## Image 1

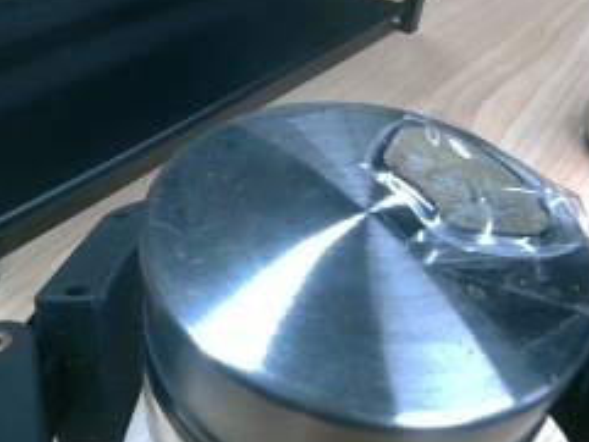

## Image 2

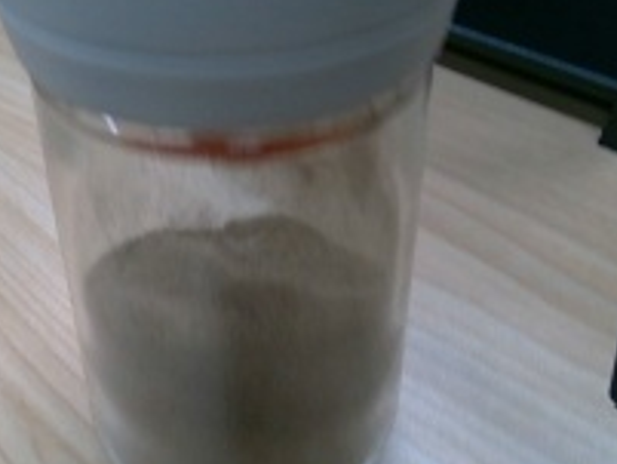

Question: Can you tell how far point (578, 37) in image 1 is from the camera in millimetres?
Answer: It's about 363 millimeters away.

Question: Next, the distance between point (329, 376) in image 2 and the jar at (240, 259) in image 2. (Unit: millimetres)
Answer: It's about 28 millimeters.

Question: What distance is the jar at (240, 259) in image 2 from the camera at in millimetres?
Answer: I'd say 84 millimeters.

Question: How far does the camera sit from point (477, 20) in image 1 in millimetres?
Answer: Maybe 372 millimeters.

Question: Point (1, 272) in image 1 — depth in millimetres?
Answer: The camera is 193 millimeters from point (1, 272) in image 1.

